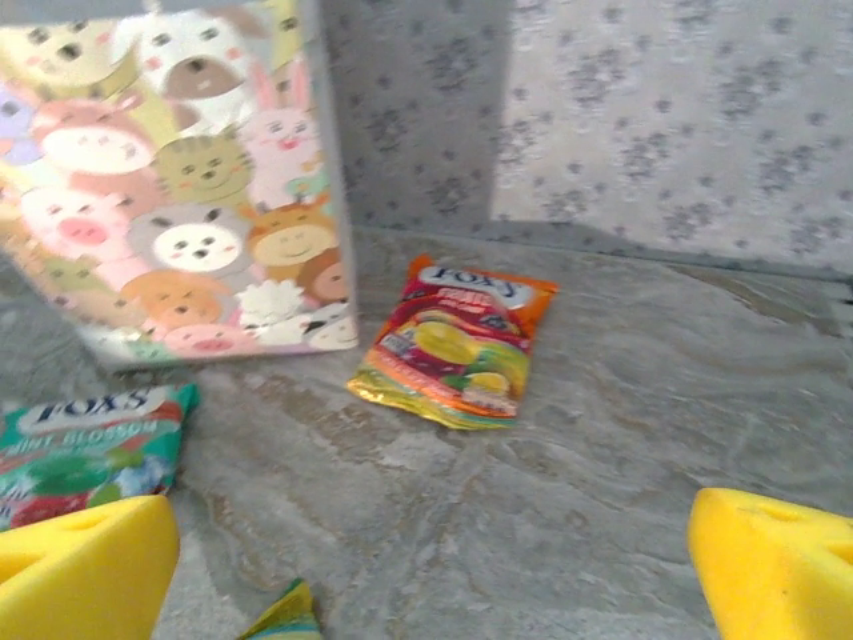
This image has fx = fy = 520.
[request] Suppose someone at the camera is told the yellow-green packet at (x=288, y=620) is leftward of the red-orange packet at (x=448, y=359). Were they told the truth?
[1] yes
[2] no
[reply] [1] yes
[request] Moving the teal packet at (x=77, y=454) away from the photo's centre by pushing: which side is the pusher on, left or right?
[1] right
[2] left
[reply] [1] right
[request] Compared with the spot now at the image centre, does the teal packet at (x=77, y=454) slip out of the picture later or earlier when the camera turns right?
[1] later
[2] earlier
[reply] [2] earlier
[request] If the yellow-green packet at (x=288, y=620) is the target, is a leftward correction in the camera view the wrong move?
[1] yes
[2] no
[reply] [2] no
